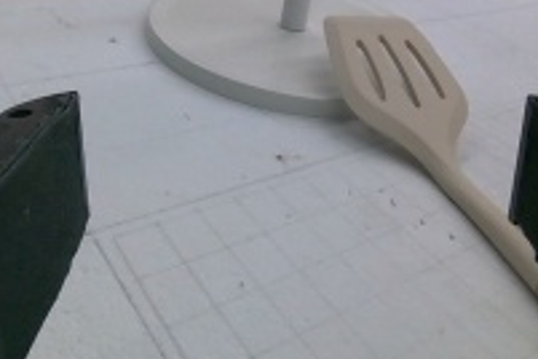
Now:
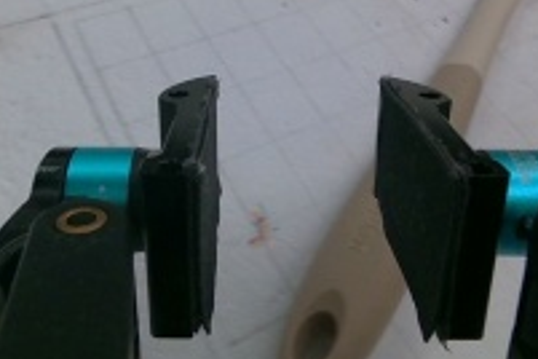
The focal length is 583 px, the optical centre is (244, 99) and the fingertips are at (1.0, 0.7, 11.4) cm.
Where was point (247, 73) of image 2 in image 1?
[266, 277]
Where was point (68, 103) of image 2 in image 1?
[116, 310]
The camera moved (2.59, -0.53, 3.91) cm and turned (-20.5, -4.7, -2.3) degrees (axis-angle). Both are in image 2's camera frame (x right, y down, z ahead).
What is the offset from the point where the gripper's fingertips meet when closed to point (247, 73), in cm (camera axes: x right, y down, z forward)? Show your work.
In image 1: (266, 277)
Lens distortion: small
Without the rotation = (266, 277) rotated by (20.5, 4.7, 2.3) degrees = (310, 65)
Disparity in x = 310 - 247 = 63 px
Pixels from centre = 310 - 244 = 66 px
Depth = (focal length · move right - pixels from centre · move ahead) / disparity = (583 · 2.59 - 66 · 3.91) / 63 = (1509.97 - 258.06) / 63 = 1251.91 / 63 = 19.9 cm
Right of the camera = (x - centre x) · depth / focal length = (247 - 244) · 19.9 / 583 = 0.1 cm
Down from the camera = (y - centre y) · depth / focal length = (73 - 99) · 19.9 / 583 = -0.9 cm
From the fingertips = (right, down, depth) - fingertips = (0.1, -0.9, 19.9) - (1.0, 0.7, 11.4) = (-0.9, -1.6, 8.5) cm
Would closing now pinch that exact spot? no
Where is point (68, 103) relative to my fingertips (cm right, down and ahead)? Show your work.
In image 1: (116, 310)
Lens distortion: small
Without the rotation = (116, 310) rotated by (20.5, 4.7, 2.3) degrees = (168, 88)
Disparity in x = 168 - 68 = 100 px
Pixels from centre = 168 - 244 = -76 px
Depth = (focal length · move right - pixels from centre · move ahead) / disparity = (583 · 2.59 - (-76) · 3.91) / 100 = (1509.97 - (-297.16)) / 100 = 1807.13 / 100 = 18.1 cm
Right of the camera = (x - centre x) · depth / focal length = (68 - 244) · 18.1 / 583 = -5.5 cm
Down from the camera = (y - centre y) · depth / focal length = (103 - 99) · 18.1 / 583 = 0.1 cm
From the fingertips = (right, down, depth) - fingertips = (-5.5, 0.1, 18.1) - (1.0, 0.7, 11.4) = (-6.5, -0.6, 6.7) cm
Would closing now pinch that exact spot? no
